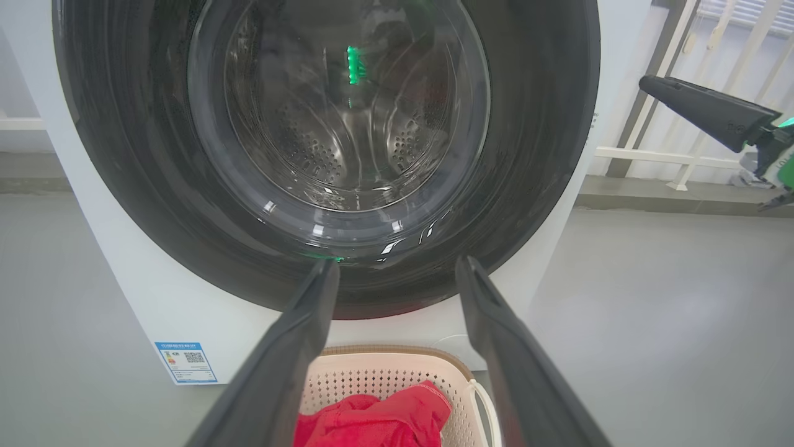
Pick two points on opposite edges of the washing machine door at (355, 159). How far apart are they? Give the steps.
Actual size ≈ 46.5 cm
Edges: (90, 159), (578, 159)
Size in the image = 578 − 90 = 488 px
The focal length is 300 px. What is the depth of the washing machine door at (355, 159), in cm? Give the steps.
Distance = focal length × actual size / size in the image = 300 × 46.5 / 488 = 28.6 cm
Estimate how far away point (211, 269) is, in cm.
33.8
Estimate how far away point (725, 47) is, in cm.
111.5
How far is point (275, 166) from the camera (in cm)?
35.8
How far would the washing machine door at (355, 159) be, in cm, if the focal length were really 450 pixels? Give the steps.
Distance = focal length × actual size / size in the image = 450 × 46.5 / 488 = 42.9 cm
